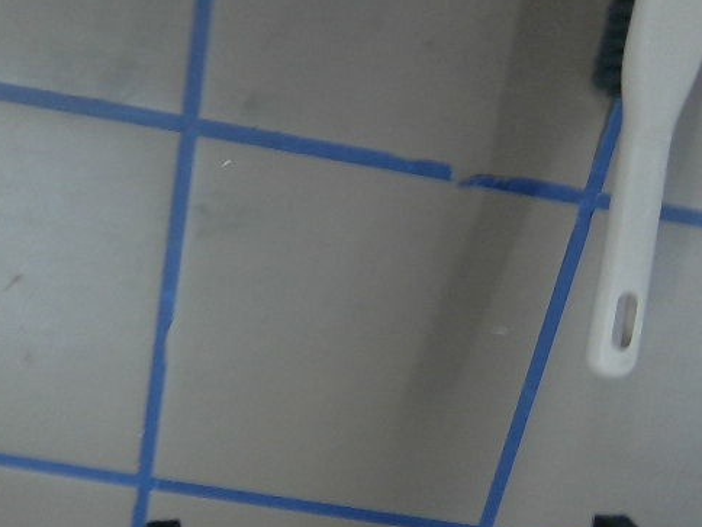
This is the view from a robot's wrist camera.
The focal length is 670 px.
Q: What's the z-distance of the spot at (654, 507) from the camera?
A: Close to 46.2 centimetres.
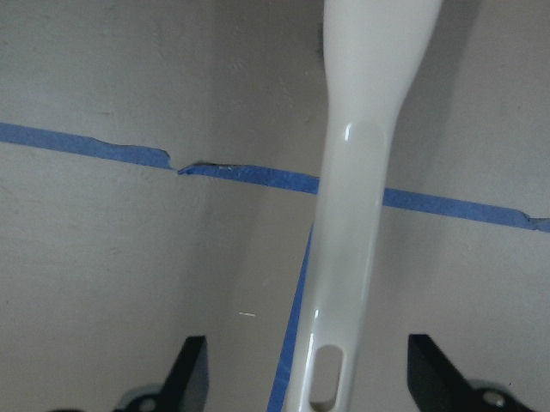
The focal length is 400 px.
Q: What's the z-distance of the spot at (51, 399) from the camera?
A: Close to 27.3 centimetres.
